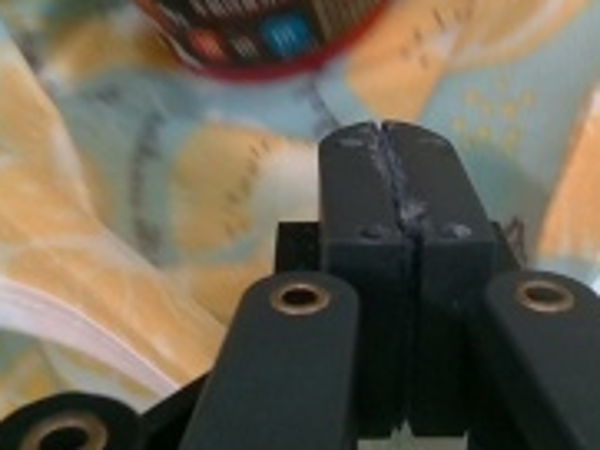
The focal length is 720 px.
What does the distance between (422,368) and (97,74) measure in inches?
4.94

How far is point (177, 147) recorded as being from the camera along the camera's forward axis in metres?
0.15

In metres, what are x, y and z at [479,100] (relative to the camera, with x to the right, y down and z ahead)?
(0.031, -0.021, 0.120)

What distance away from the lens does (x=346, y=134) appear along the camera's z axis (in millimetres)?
103

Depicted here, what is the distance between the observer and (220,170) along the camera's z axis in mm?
148

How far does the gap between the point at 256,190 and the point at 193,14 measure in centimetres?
3.8

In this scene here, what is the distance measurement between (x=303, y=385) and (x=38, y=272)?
67 millimetres

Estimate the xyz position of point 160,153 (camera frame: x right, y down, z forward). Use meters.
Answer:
(-0.029, -0.015, 0.155)

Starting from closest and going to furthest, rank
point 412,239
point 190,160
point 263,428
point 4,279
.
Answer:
1. point 263,428
2. point 412,239
3. point 4,279
4. point 190,160

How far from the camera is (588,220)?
9.1 cm

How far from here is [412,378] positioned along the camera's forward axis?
0.08 meters

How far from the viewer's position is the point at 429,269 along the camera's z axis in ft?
0.25

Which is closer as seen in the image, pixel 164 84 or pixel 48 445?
pixel 48 445

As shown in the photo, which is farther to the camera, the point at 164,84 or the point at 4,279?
the point at 164,84

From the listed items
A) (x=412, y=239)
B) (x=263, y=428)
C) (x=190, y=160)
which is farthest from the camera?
(x=190, y=160)

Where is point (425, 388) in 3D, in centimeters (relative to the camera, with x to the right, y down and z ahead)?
(1.4, 1.8, 8.1)

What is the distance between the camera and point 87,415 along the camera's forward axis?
0.207 feet

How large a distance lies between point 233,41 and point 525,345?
0.10 m

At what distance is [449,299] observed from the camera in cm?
7.7

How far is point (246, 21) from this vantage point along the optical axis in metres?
0.14

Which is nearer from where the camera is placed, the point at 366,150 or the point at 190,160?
the point at 366,150

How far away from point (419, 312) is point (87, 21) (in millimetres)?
142

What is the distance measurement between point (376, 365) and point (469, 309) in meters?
0.01
